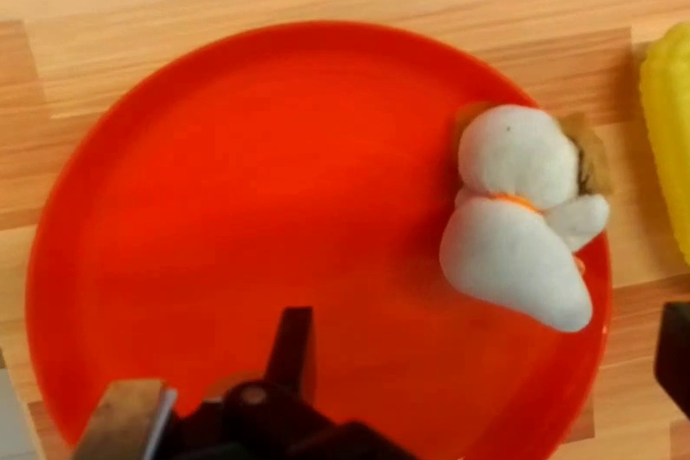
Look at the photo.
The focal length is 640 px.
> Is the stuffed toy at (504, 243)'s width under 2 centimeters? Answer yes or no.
no
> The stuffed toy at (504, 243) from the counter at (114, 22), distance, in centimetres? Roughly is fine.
14 centimeters
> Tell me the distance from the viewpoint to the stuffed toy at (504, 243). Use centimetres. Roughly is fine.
19 centimeters
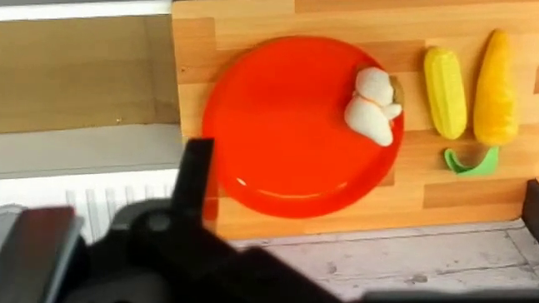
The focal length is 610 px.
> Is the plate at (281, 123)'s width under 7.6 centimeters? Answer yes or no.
no
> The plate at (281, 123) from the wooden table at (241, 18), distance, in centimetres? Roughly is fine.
11 centimeters
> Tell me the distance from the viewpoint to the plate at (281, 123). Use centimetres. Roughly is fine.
57 centimeters
